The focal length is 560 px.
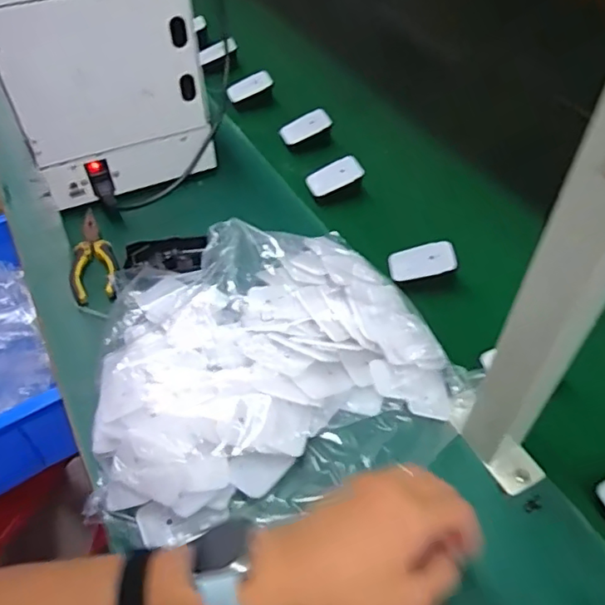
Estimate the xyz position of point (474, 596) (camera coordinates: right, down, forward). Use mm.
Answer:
(136, 231, 442)

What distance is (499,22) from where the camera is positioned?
1.63 meters

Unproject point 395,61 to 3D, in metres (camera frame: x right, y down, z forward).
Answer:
(0.293, -0.757, 1.761)

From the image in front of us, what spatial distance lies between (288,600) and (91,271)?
0.46 meters

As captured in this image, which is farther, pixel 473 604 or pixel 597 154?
pixel 473 604

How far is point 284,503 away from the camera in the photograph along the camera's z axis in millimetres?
462

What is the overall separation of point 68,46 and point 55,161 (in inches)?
5.26

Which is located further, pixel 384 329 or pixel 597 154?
pixel 384 329

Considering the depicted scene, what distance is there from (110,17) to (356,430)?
0.49 m

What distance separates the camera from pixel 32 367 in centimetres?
80.0

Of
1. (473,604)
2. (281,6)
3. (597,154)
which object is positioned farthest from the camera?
(281,6)

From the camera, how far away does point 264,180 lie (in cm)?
76.9

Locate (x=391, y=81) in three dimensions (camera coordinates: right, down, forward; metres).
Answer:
(0.283, -0.702, 1.779)

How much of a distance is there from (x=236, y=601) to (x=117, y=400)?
21.3 centimetres

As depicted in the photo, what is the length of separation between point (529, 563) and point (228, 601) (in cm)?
25.4

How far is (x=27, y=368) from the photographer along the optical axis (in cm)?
79.6

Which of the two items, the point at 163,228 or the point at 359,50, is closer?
the point at 163,228

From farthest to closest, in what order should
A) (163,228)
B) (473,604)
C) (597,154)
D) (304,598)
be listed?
1. (163,228)
2. (473,604)
3. (304,598)
4. (597,154)

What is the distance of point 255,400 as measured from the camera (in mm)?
465

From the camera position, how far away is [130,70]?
632 millimetres

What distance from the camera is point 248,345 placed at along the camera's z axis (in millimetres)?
520

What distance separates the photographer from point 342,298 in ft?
1.80

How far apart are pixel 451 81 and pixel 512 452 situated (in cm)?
150.7
